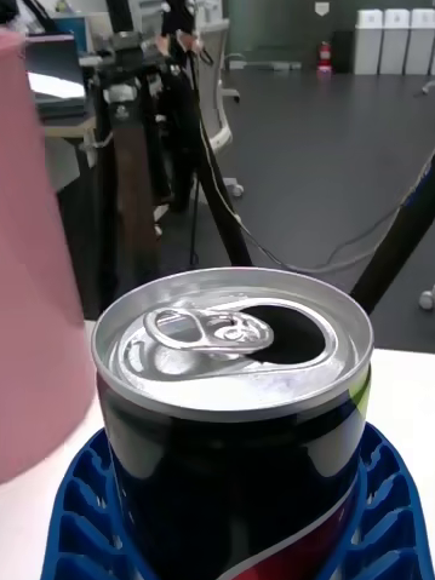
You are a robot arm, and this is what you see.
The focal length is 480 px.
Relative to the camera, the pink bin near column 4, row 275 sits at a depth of 23 cm.
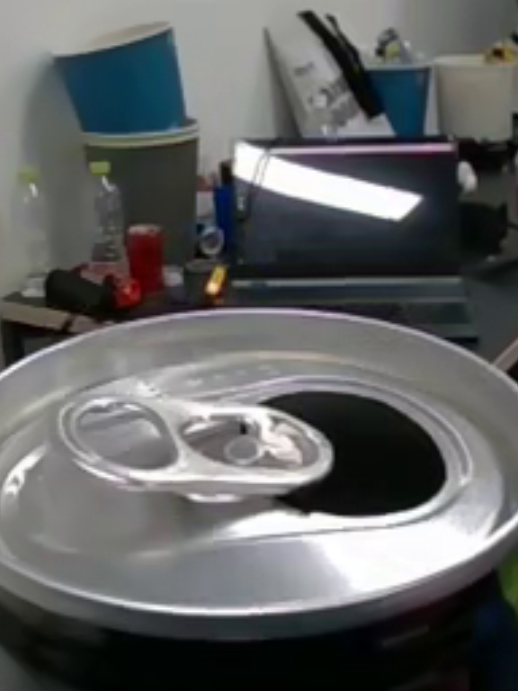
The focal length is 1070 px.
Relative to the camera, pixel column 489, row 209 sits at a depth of 182 cm.
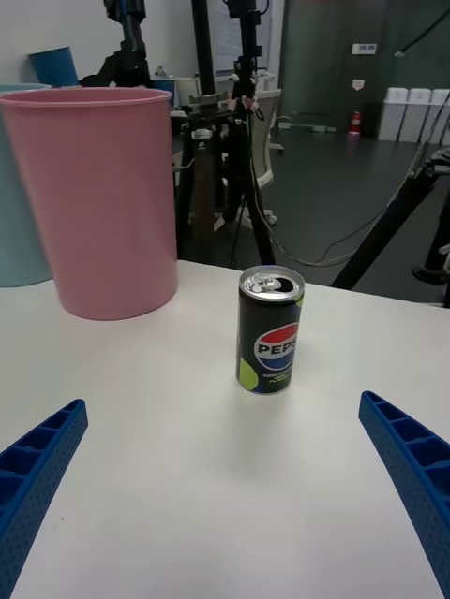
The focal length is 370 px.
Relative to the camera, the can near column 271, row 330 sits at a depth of 29 cm.
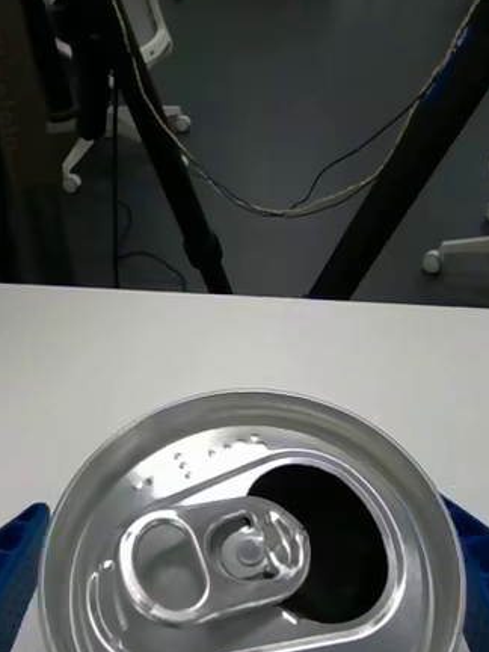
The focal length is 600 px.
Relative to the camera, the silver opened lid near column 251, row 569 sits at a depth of 7 cm.
